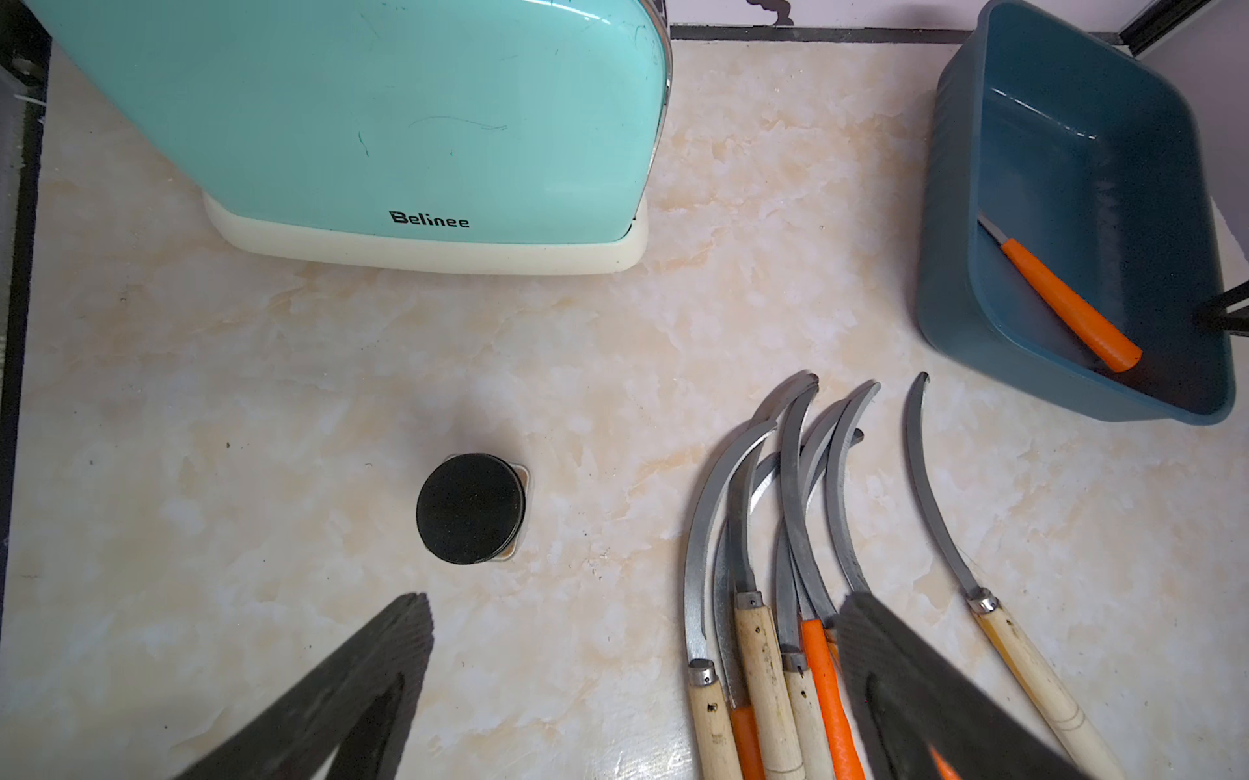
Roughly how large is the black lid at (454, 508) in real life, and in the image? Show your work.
Actual span ≈ 4.2 cm
Edges: (416, 508), (523, 508)
Span in pixels = 523 - 416 = 107 px
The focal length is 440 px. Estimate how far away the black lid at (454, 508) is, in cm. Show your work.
Depth = focal length × actual span / span in pixels = 440 × 4.2 / 107 = 17.3 cm
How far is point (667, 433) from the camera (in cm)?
31.3
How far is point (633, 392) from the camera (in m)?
0.32
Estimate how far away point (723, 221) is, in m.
0.37
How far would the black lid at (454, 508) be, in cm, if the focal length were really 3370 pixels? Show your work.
Depth = focal length × actual span / span in pixels = 3370 × 4.2 / 107 = 132.3 cm
